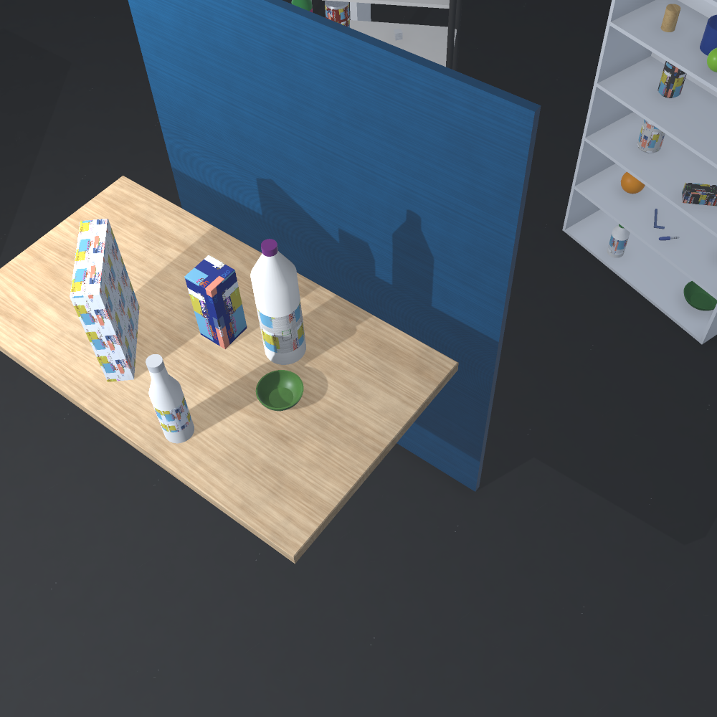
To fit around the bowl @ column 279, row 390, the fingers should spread 0.09 metres.
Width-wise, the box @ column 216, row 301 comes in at 0.10 metres.
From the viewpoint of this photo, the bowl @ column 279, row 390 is 1.79 metres away.
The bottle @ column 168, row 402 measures 0.06 metres across.
